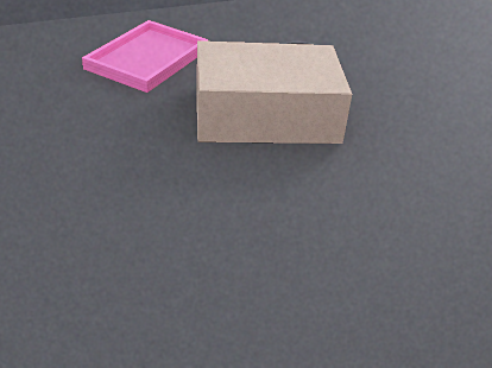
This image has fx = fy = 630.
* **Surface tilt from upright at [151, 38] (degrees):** 90
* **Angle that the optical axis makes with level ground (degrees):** 39
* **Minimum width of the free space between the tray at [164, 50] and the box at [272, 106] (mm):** 33
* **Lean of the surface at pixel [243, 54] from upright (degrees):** 90
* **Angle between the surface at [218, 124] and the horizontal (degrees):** 90
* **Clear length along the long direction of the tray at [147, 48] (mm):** 94
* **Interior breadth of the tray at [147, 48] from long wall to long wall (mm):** 64
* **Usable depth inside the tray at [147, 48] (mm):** 8
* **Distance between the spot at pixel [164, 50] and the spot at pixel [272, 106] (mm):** 178
